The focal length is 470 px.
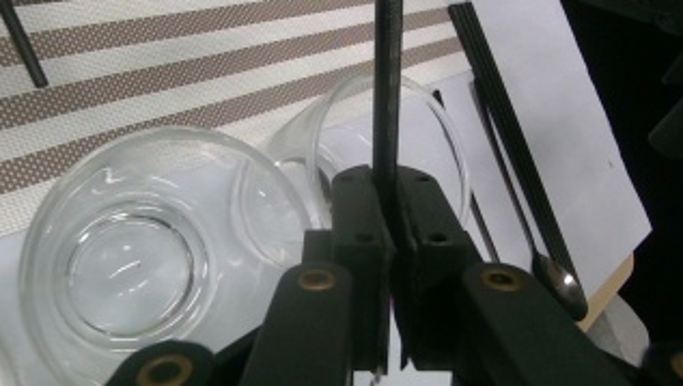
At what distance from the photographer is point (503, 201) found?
33.0 centimetres

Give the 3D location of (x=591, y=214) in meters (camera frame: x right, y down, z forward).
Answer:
(0.211, 0.018, 0.397)

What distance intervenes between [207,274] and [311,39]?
0.455 feet

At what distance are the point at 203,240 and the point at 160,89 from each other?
6.9 cm

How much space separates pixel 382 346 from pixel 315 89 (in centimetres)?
18.8

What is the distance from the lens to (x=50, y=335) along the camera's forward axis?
0.539 ft

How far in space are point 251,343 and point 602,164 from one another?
433 millimetres

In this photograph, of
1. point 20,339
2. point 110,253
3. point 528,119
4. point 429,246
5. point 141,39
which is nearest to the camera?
point 429,246

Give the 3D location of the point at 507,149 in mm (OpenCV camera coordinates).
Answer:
(121, -32, 341)

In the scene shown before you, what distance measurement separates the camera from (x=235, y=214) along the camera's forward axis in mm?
211

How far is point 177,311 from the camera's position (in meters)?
0.19

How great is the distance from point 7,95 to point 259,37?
0.378 feet

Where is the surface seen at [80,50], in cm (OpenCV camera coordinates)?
(-10.7, -5.8, 18.7)

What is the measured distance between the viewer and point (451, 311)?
80 mm

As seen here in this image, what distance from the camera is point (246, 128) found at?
225mm

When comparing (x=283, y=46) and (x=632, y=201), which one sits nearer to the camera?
(x=283, y=46)

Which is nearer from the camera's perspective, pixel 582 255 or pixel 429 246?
pixel 429 246

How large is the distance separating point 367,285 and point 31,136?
0.513 ft

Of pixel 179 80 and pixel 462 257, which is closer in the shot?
pixel 462 257

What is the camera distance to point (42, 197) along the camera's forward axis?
172mm

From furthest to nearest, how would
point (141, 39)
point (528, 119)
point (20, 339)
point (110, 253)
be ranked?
1. point (528, 119)
2. point (141, 39)
3. point (110, 253)
4. point (20, 339)

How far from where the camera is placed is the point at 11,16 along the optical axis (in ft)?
0.51

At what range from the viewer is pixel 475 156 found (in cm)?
32.2
